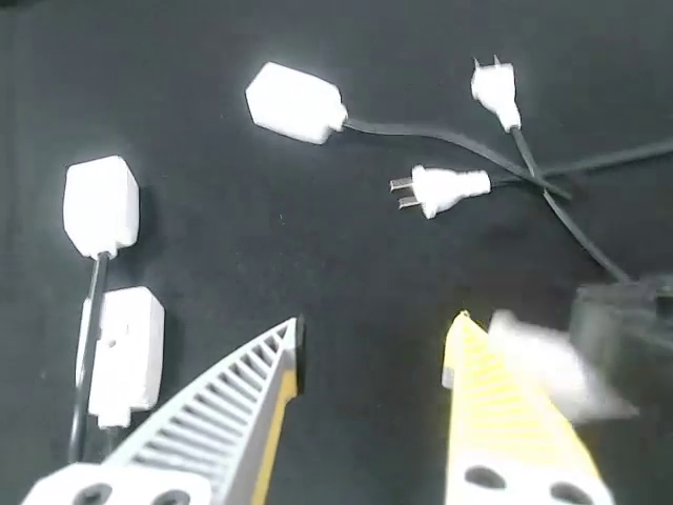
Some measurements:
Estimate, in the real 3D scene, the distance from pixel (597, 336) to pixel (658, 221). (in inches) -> about 7.4in
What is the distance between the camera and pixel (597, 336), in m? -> about 0.111m
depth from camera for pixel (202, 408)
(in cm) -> about 8.9cm
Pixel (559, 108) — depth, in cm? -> about 30.1cm
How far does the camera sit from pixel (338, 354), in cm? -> about 22.1cm
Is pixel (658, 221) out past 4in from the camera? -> yep
